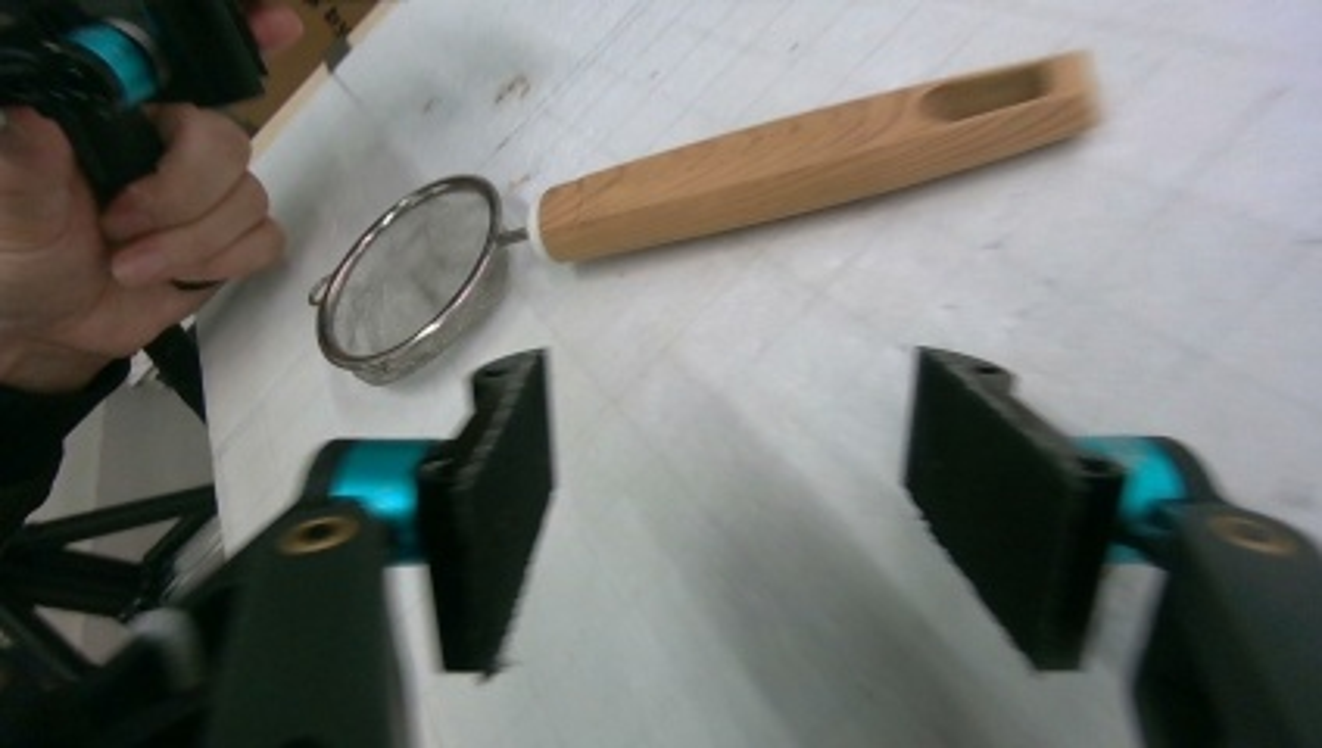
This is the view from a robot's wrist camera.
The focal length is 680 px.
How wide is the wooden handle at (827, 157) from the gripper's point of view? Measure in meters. 0.019 m
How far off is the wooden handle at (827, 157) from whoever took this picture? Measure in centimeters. 13.6 cm
